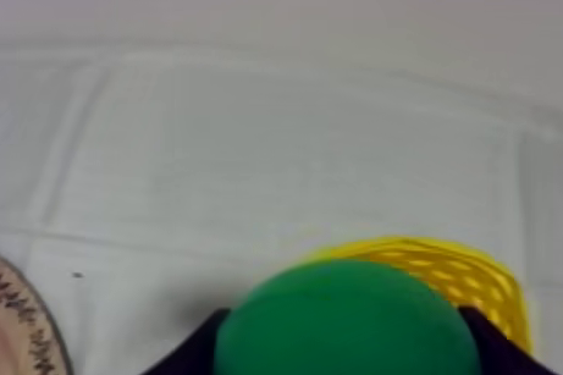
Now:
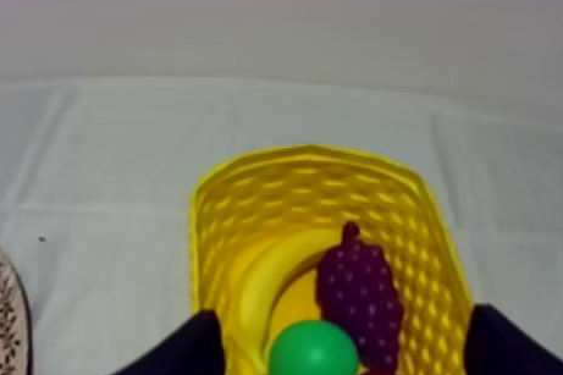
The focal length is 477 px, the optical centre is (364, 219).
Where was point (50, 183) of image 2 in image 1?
[80, 200]
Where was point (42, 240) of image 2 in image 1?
[77, 276]
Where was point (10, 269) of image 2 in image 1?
[45, 317]
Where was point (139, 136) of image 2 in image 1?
[184, 139]
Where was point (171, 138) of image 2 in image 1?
[223, 146]
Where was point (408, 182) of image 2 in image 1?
[499, 276]
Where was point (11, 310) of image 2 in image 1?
[51, 368]
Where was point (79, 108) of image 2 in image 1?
[111, 92]
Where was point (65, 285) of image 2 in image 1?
[108, 336]
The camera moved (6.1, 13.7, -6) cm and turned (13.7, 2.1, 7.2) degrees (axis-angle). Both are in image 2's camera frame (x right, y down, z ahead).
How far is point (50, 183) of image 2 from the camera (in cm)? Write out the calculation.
Match in image 1: (80, 200)
Lens distortion: too large to triangulate
Depth by eye ≈ 40.6 cm
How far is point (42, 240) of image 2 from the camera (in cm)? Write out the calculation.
Match in image 1: (77, 276)
Lens distortion: too large to triangulate
Depth by eye ≈ 36.9 cm
